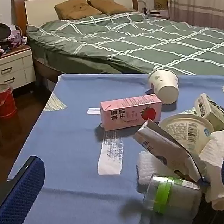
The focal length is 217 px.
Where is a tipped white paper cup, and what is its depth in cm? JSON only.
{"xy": [164, 86], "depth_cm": 52.1}
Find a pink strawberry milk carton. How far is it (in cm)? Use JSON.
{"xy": [130, 112], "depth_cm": 44.3}
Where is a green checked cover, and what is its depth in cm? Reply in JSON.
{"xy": [149, 43], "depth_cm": 173.6}
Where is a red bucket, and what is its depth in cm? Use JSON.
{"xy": [1, 99], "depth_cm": 168.5}
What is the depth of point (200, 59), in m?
1.377
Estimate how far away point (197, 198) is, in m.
0.252
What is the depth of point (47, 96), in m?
2.109
